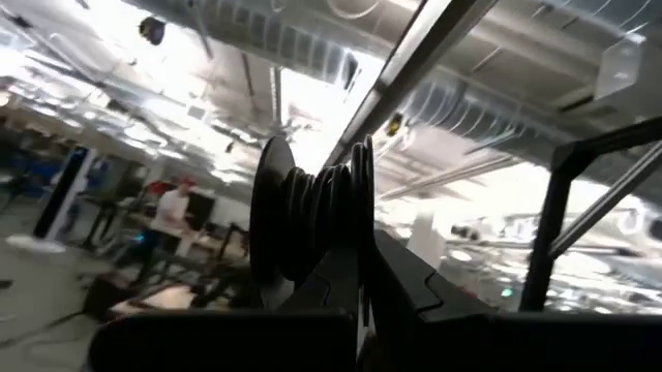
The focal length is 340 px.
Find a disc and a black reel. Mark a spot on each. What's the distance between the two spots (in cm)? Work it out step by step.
Disc: at (267, 238), depth ≈ 11.9 cm
Black reel: at (311, 210), depth ≈ 11.9 cm
Gap across the image ≈ 1.9 cm
Depth gap = 11.9 - 11.9 = 0.0 cm
Straight-line distance = √(gap across the image² + depth gap²) = √(1.9² + 0.0²) = 1.9 cm
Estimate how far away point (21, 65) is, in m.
4.72
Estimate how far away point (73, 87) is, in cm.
498.0
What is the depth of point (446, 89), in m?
2.75
